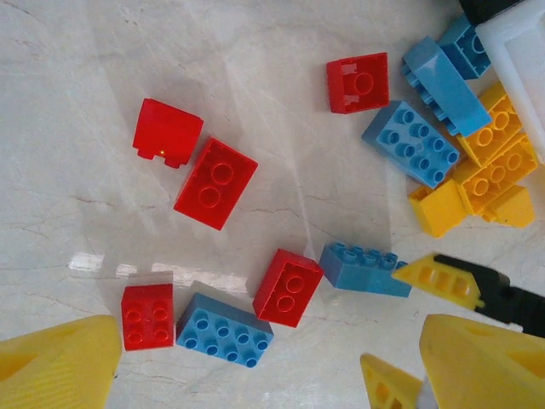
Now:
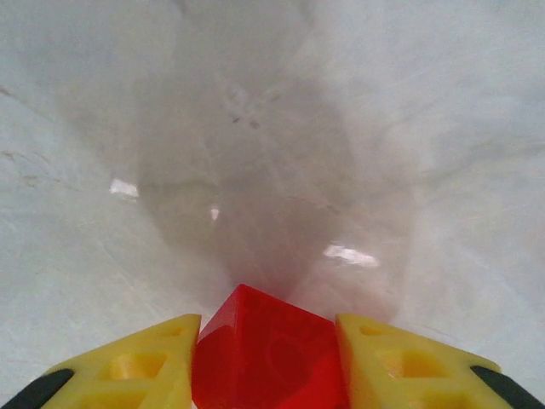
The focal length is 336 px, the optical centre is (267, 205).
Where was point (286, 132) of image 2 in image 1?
[149, 26]
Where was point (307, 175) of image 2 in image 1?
[164, 47]
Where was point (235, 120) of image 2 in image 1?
[126, 22]
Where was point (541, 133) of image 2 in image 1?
[262, 21]
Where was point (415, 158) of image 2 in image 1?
[211, 36]
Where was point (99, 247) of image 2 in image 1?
[68, 95]
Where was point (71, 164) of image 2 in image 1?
[54, 46]
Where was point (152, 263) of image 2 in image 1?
[96, 105]
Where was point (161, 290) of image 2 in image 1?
[103, 123]
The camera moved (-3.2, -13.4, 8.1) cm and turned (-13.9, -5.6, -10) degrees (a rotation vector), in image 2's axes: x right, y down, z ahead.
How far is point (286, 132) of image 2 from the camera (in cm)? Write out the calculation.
Same point in image 1: (149, 26)
Lens distortion: small
Corrected for the turn = (149, 26) rotated by (13.9, 5.6, 10) degrees = (212, -109)
Parallax in y = -109 − 132 = -241 px
Pixels from centre = -109 − 205 = -314 px
Depth = (focal length × move down − pixels from centre × move ahead) / parallax = (336 × (-13.4) − (-314) × 8.1) / (-241) = (-4502.4 − (-2543.4)) / (-241) = -1959 / (-241) = 8.1 cm
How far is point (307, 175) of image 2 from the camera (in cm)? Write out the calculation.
Same point in image 1: (164, 47)
Lens distortion: small
Corrected for the turn = (164, 47) rotated by (13.9, 5.6, 10) degrees = (225, -78)
Parallax in y = -78 − 175 = -253 px
Pixels from centre = -78 − 205 = -283 px
Depth = (focal length × move down − pixels from centre × move ahead) / parallax = (336 × (-13.4) − (-283) × 8.1) / (-253) = (-4502.4 − (-2292.3)) / (-253) = -2210.1 / (-253) = 8.7 cm
